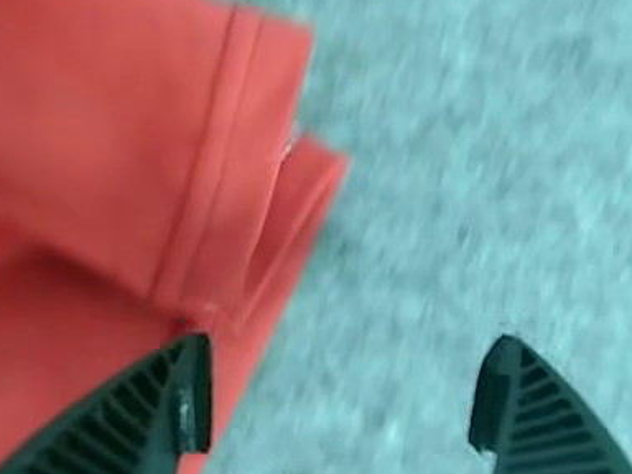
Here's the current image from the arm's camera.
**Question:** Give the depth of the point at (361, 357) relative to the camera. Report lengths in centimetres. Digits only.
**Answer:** 16.9

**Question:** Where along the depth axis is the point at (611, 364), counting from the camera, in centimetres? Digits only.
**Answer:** 17.8

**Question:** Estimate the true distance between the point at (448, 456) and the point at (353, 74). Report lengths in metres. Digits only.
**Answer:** 0.090

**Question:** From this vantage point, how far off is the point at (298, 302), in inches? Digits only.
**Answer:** 6.6

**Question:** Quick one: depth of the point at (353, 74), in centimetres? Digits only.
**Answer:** 17.6

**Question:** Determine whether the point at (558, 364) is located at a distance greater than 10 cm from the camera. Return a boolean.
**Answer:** True

